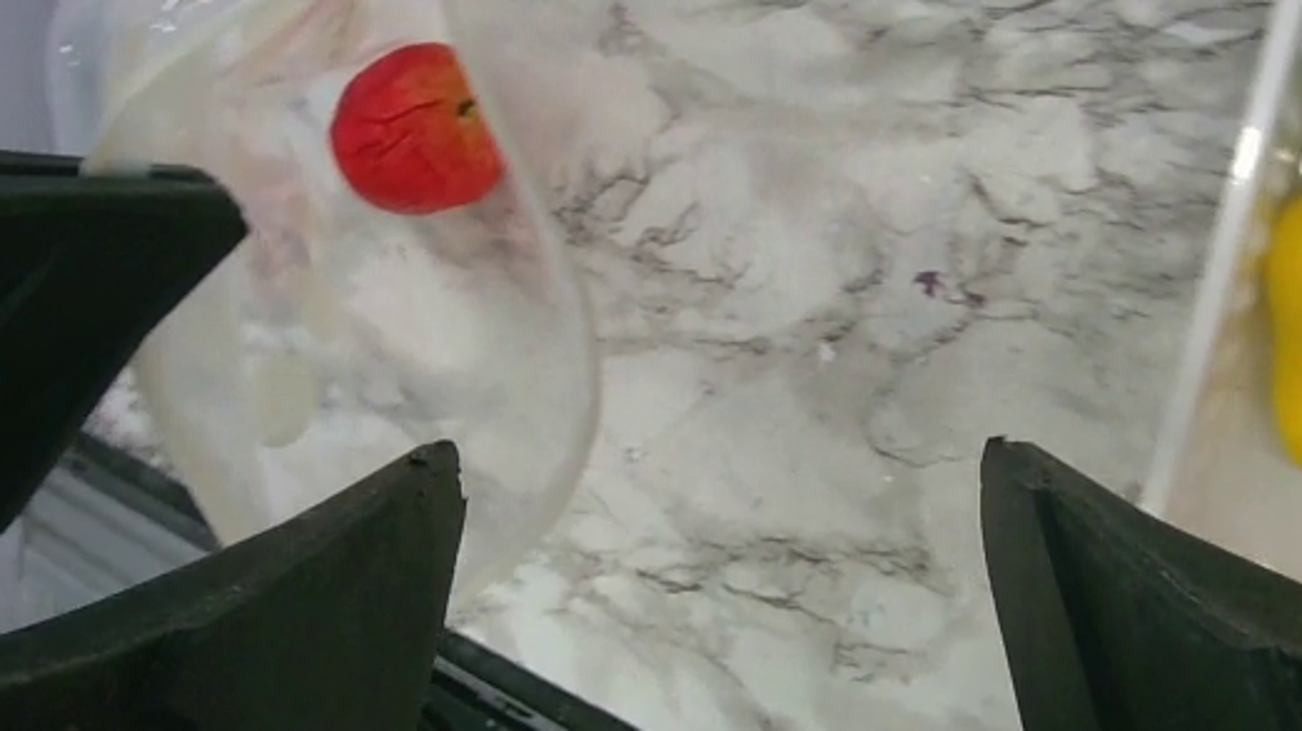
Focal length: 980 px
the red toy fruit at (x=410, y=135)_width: 6.2 cm
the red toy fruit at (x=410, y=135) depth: 38.4 cm
